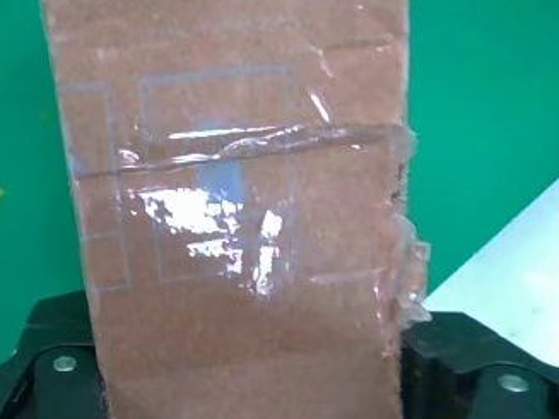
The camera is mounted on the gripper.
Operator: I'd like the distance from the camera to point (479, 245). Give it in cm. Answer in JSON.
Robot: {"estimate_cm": 45.4}
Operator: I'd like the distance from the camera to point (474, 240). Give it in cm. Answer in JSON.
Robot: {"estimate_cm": 45.1}
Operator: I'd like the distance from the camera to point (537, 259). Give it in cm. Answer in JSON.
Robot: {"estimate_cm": 46.7}
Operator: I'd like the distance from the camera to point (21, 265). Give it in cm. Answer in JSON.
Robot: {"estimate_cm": 35.5}
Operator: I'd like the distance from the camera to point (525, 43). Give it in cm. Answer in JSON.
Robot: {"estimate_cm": 42.3}
